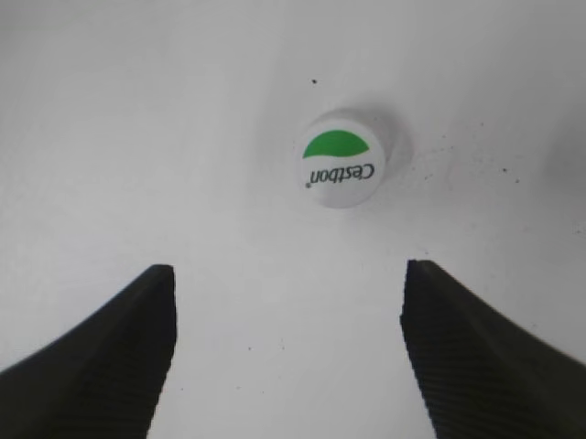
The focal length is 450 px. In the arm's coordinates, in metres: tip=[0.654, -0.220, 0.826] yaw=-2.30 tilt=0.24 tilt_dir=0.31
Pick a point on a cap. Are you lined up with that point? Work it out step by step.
Cap: at (341, 160)
Spot straight below the gripper: (314, 234)
Offset right in the picture ~ 0.009 m
Offset up in the picture ~ 0.029 m
Picture right, in the arm's axes = (cos(yaw), sin(yaw)) = (cos(-2.30), sin(-2.30)) = (-0.666, -0.746)
Picture up, in the arm's axes = (-sin(yaw), cos(yaw)) = (0.746, -0.666)
Move = offset right * picture right + offset up * picture up = 0.009 * (-0.666, -0.746) + 0.029 * (0.746, -0.666) = (0.016, -0.026) m
Goal = tip + move = (0.654, -0.220) + (0.016, -0.026) = (0.670, -0.246) m
Length of the move = sqrt(0.016**2 + (-0.026)**2) = 0.031 m
Lined up (within 0.02 m)? 0.031 >= 0.02, so no
